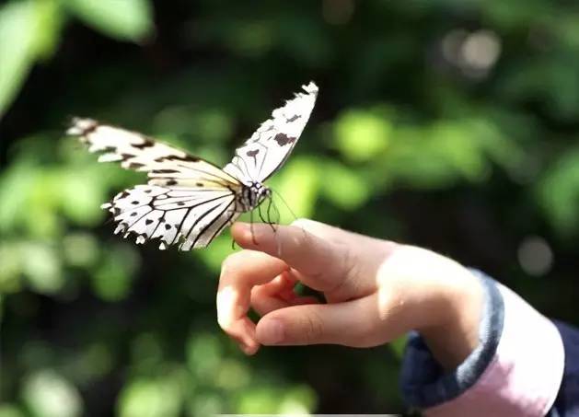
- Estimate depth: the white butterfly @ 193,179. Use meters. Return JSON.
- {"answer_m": 0.599}
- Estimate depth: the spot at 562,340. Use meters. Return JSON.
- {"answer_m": 0.792}
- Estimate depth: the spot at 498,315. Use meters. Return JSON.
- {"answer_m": 0.765}
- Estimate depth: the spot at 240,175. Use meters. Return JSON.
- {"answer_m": 0.621}
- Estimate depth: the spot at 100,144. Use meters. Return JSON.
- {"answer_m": 0.577}
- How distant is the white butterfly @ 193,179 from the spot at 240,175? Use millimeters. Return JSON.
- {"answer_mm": 29}
